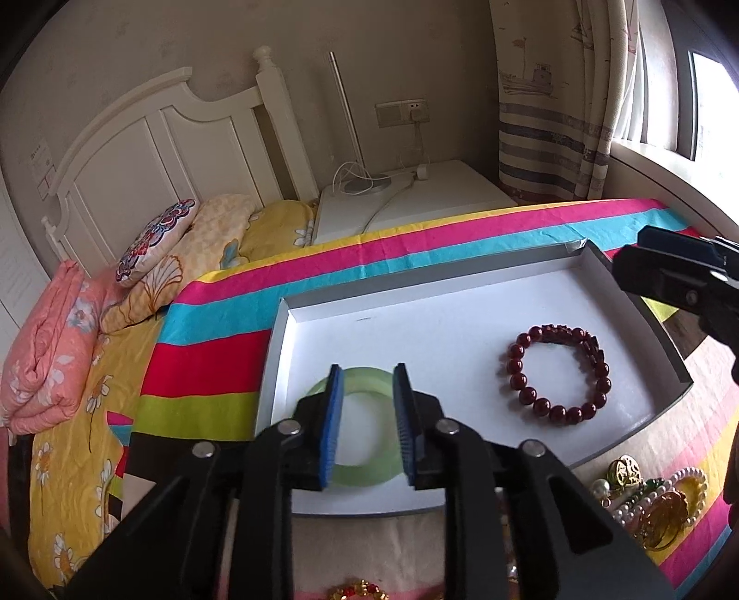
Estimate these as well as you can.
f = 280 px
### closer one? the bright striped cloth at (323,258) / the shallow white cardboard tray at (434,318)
The shallow white cardboard tray is closer.

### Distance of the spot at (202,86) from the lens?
About 62.1 cm.

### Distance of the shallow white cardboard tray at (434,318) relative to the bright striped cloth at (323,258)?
Straight line: 15.7 cm.

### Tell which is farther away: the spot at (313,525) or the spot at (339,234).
The spot at (339,234), it's more distant.

